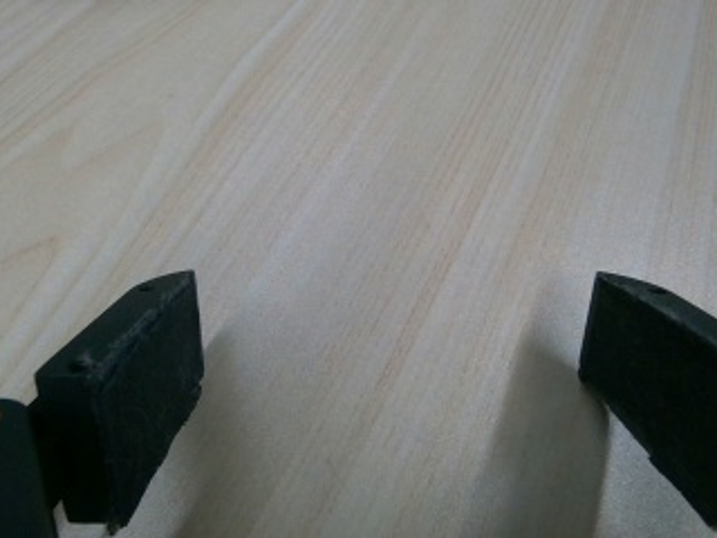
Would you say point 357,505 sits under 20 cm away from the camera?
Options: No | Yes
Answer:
Yes
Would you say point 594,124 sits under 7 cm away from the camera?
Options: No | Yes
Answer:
No
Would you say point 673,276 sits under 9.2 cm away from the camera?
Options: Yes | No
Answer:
No
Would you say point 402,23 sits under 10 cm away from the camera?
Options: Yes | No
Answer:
No
